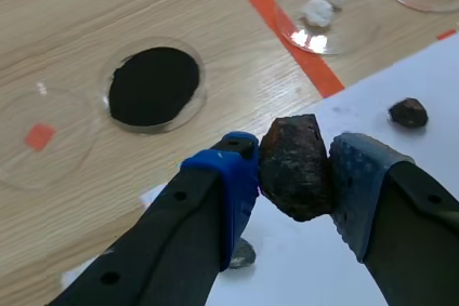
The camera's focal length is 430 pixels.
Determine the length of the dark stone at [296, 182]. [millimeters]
About 38 millimetres.
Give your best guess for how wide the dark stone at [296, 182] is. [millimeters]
About 24 millimetres.
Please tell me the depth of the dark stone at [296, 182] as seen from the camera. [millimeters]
About 138 millimetres.
